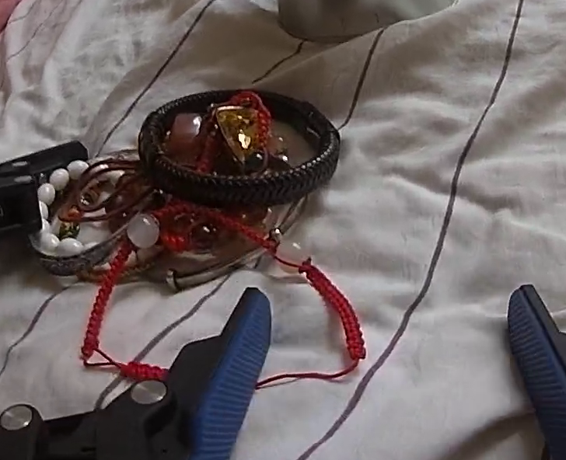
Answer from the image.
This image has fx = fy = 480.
Depth to pixel (436,85), please. A rough figure will do.
Answer: Depth: 173 mm.
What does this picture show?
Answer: A tangled pile of bracelets and other jewellery lies on a wrinkled, striped pale cloth, with black and blue gripper jaws in the foreground.
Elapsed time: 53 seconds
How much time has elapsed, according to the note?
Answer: 53 seconds
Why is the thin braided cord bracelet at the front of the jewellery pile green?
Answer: It isn't green; the braided cord bracelet at the front of the pile is red.
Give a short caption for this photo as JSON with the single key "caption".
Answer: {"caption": "Gripper reaching toward a heap of bracelets on striped fabric"}
How far away does the white beads at (55,204) sit from the point where this was shot? A rough figure will do.
Answer: Looks like 181 mm.
